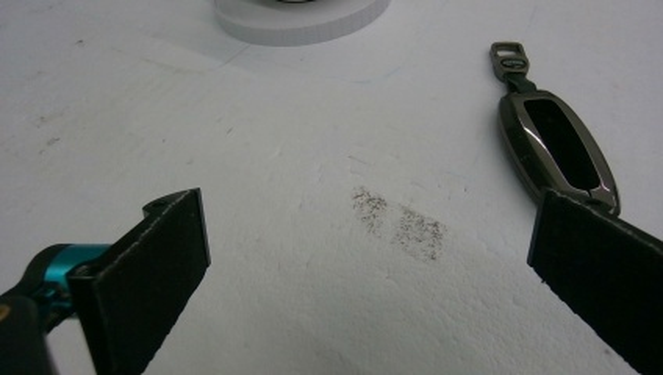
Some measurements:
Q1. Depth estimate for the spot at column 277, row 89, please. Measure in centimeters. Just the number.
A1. 25

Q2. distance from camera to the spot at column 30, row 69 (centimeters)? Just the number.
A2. 30

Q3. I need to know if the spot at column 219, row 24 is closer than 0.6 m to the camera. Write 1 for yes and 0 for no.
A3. 1

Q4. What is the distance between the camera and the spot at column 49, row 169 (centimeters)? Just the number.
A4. 22

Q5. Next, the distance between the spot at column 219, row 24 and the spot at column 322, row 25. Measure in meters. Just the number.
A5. 0.11

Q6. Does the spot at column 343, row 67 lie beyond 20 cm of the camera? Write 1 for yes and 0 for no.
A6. 1

